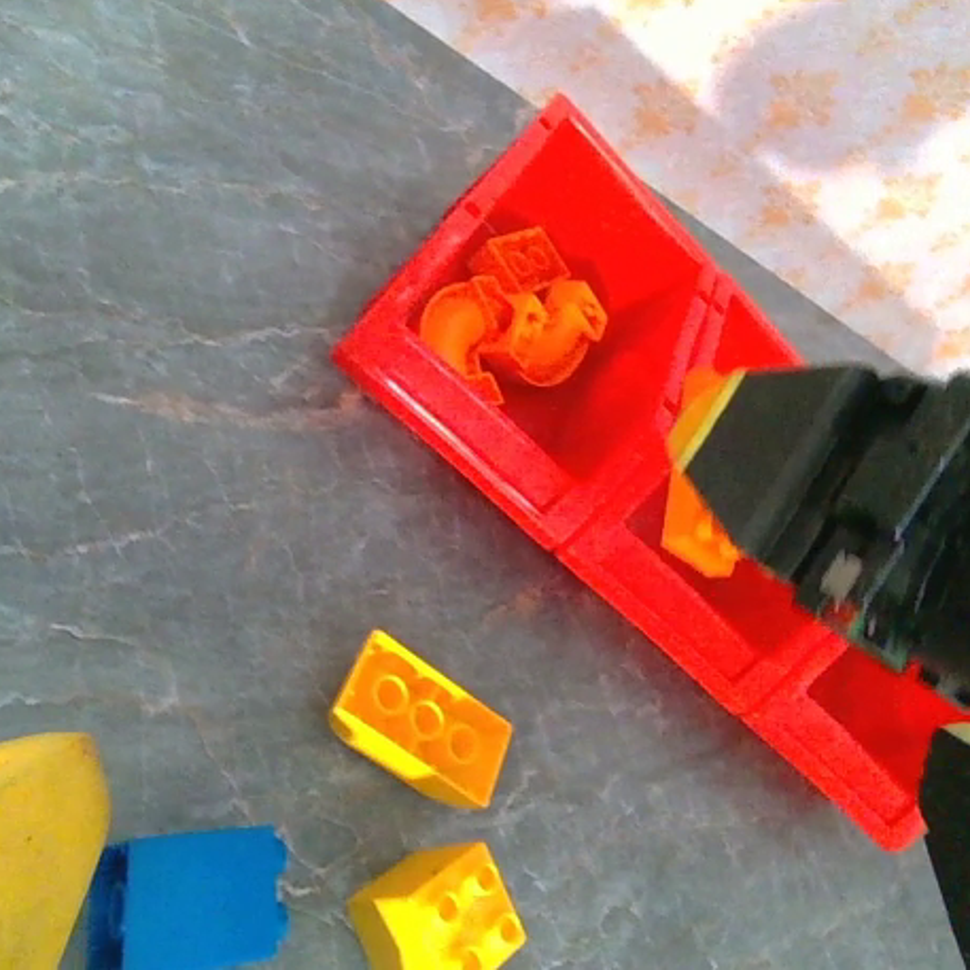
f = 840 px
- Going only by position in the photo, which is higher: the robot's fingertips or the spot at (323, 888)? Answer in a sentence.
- In the photo, the robot's fingertips appear higher than the spot at (323, 888).
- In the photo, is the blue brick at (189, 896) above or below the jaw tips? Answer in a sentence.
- The blue brick at (189, 896) appears below the jaw tips in the photo.
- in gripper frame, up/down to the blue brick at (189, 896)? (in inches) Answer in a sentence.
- Nudge it 4.5 inches down.
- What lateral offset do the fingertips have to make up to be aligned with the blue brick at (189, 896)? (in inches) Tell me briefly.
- Close to 3.1 inches left.
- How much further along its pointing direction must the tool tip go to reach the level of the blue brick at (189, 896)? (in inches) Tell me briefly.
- Estimated 2.7 inches.
